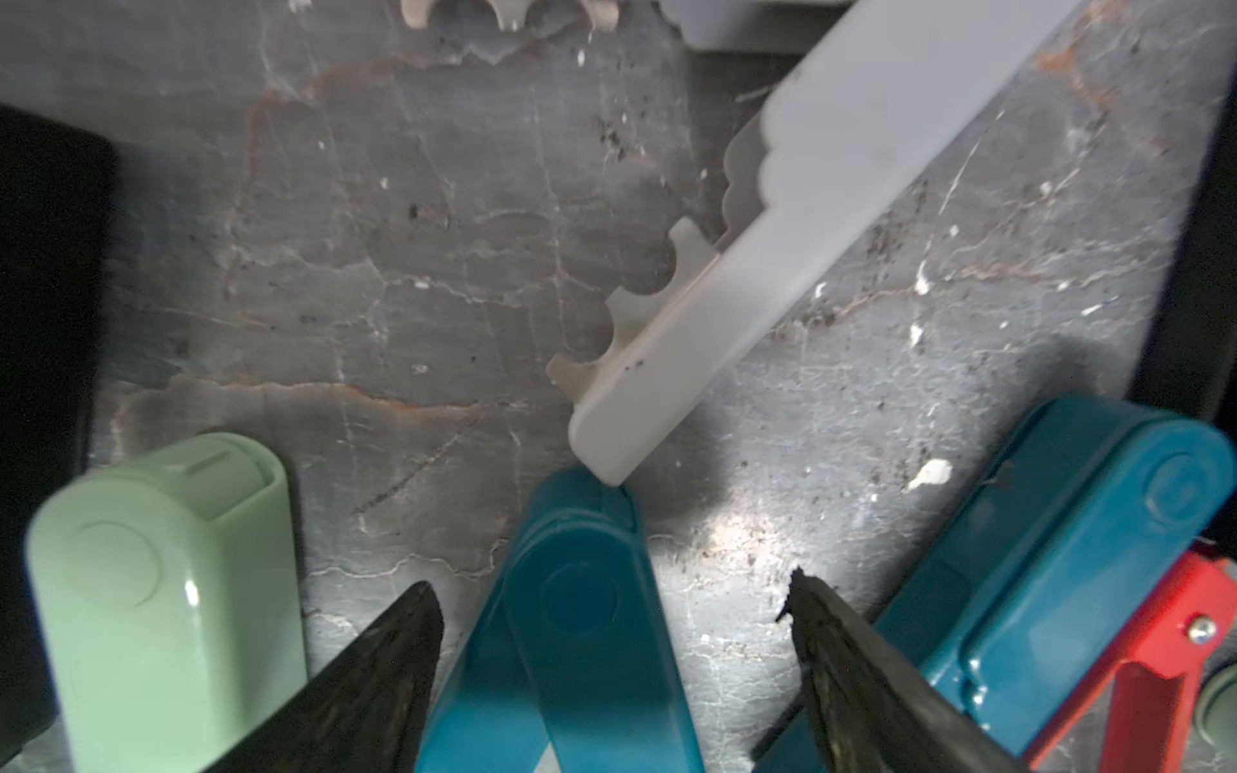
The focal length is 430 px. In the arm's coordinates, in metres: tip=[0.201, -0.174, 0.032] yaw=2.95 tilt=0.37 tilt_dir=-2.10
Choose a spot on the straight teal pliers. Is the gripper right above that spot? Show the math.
Straight teal pliers: pixel (1070, 536)
Where the gripper would land: (607, 557)
Gap right in the image ≈ 0.104 m
Gap up in the image ≈ 0.013 m
Image right, in the arm's axes = (cos(yaw), sin(yaw)) = (cos(2.95), sin(2.95)) = (-0.982, 0.190)
Image up, in the arm's axes = (-sin(yaw), cos(yaw)) = (-0.190, -0.982)
Move = gap right · image right + gap up · image up = 0.104 · (-0.982, 0.190) + 0.013 · (-0.190, -0.982) = (-0.105, 0.007) m
Target = tip + move = (0.201, -0.174) + (-0.105, 0.007) = (0.096, -0.167) m
Distance to move = √((-0.105)² + 0.007²) = 0.105 m
Lined up (within 0.02 m)? 0.105 ≥ 0.02, so no
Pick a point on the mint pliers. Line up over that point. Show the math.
Mint pliers: pixel (154, 589)
Where the gripper would land: (607, 557)
Gap right in the image ≈ -0.087 m
Gap up in the image ≈ 0.015 m (as if seen from straight overhead; perspective puts the point's pixel below the landing spot)
Image right, in the arm's axes = (cos(yaw), sin(yaw)) = (cos(2.95), sin(2.95)) = (-0.982, 0.190)
Image up, in the arm's axes = (-sin(yaw), cos(yaw)) = (-0.190, -0.982)
Move = gap right · image right + gap up · image up = -0.087 · (-0.982, 0.190) + 0.015 · (-0.190, -0.982) = (0.083, -0.031) m
Target = tip + move = (0.201, -0.174) + (0.083, -0.031) = (0.284, -0.205) m
Distance to move = √(0.083² + (-0.031)²) = 0.089 m
Lined up to begin with (within 0.02 m)? 0.089 ≥ 0.02, so no
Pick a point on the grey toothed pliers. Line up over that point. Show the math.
Grey toothed pliers: pixel (770, 268)
Where the gripper would land: (607, 557)
Gap right in the image ≈ 0.029 m
Gap up in the image ≈ 0.070 m
Image right, in the arm's axes = (cos(yaw), sin(yaw)) = (cos(2.95), sin(2.95)) = (-0.982, 0.190)
Image up, in the arm's axes = (-sin(yaw), cos(yaw)) = (-0.190, -0.982)
Move = gap right · image right + gap up · image up = 0.029 · (-0.982, 0.190) + 0.070 · (-0.190, -0.982) = (-0.042, -0.063) m
Target = tip + move = (0.201, -0.174) + (-0.042, -0.063) = (0.159, -0.237) m
Distance to move = √((-0.042)² + (-0.063)²) = 0.076 m
Lined up to begin with (within 0.02 m)? 0.076 ≥ 0.02, so no
